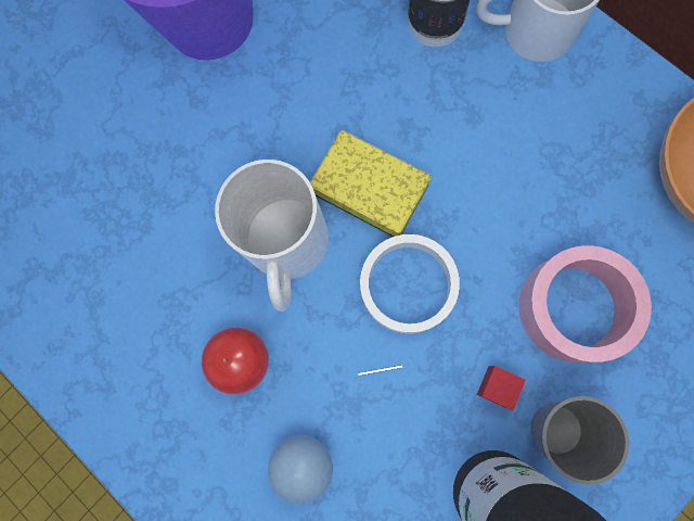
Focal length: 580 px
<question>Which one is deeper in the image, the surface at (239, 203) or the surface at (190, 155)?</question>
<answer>The surface at (190, 155) is farther.</answer>
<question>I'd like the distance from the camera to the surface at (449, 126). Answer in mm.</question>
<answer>584 millimetres.</answer>
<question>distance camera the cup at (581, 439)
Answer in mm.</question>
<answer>It's about 518 millimetres away.</answer>
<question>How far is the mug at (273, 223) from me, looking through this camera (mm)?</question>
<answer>I'd estimate 572 millimetres.</answer>
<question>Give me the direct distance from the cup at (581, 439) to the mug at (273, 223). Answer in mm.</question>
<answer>The distance is about 349 millimetres.</answer>
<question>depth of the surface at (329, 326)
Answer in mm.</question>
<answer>555 millimetres or so.</answer>
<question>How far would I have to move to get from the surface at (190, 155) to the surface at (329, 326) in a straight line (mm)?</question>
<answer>Roughly 226 millimetres in a straight line.</answer>
